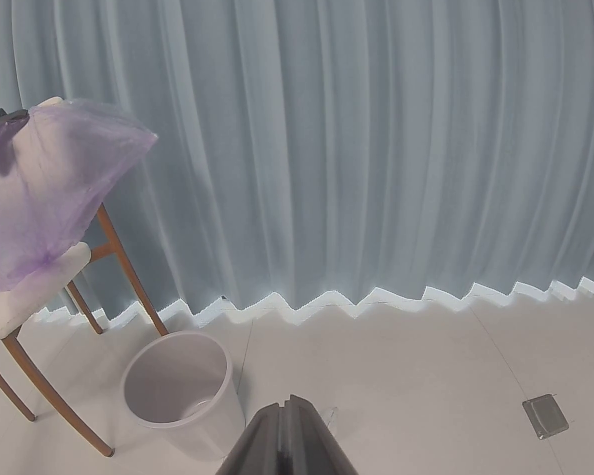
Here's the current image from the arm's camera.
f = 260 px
Find out if the spot at pixel (515, 256) is farther than 36 cm from the camera
yes
Is the spot at pixel (426, 258) farther from the camera than the spot at pixel (163, 405)?
yes
Depth estimate for the spot at pixel (373, 223), please.
around 78.5 cm
Checking: how far is the spot at pixel (500, 282) from my camera right now?
around 84.5 cm
Estimate the camera's range to the spot at pixel (405, 255).
around 82.2 cm
For this image, determine the depth of the spot at pixel (72, 336).
around 73.6 cm
Calculate the distance from the spot at pixel (500, 282) to the spot at pixel (373, 223).
around 59.5 cm
how far is the spot at pixel (515, 256) from the spot at pixel (426, 258) in real life
around 38.1 cm
